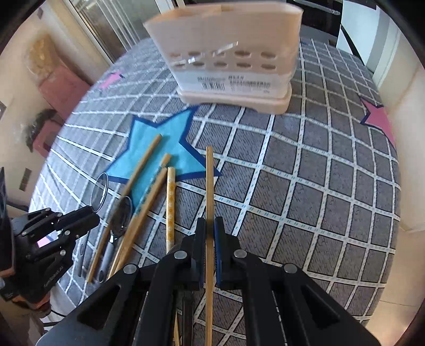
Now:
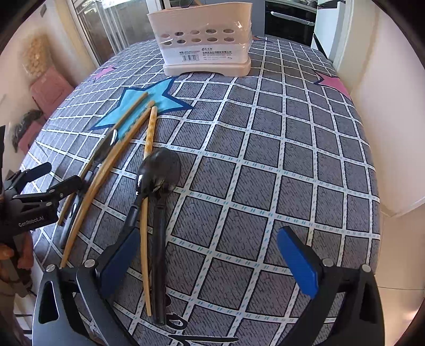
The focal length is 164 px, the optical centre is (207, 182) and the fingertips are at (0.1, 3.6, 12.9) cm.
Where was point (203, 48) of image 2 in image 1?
[230, 76]
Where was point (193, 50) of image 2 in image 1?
[217, 77]
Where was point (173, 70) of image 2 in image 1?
[191, 99]
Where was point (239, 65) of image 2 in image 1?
[278, 101]
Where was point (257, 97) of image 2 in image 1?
[299, 159]
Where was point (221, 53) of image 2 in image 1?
[256, 84]
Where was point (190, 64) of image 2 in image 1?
[212, 93]
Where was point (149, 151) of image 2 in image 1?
[172, 241]
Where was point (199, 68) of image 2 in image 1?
[224, 99]
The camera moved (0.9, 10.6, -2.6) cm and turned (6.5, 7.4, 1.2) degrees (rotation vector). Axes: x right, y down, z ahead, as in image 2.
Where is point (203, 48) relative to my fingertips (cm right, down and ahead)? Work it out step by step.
In image 1: (230, 76)
Lens distortion: too large to triangulate
Estimated depth: about 18.7 cm
Right of the camera: about -0.7 cm
Down from the camera: about -20.1 cm
Offset = (right, down, depth) - fingertips = (-0.7, -20.1, 18.7) - (0.1, 3.6, 12.9) = (-0.8, -23.7, 5.8) cm
Between the fingers? no
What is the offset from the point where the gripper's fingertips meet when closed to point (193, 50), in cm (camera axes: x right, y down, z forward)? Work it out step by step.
In image 1: (217, 77)
Lens distortion: too large to triangulate
Estimated depth: about 19.1 cm
Right of the camera: about -2.2 cm
Down from the camera: about -20.3 cm
Offset = (right, down, depth) - fingertips = (-2.2, -20.3, 19.1) - (0.1, 3.6, 12.9) = (-2.3, -23.9, 6.2) cm
Between the fingers? no
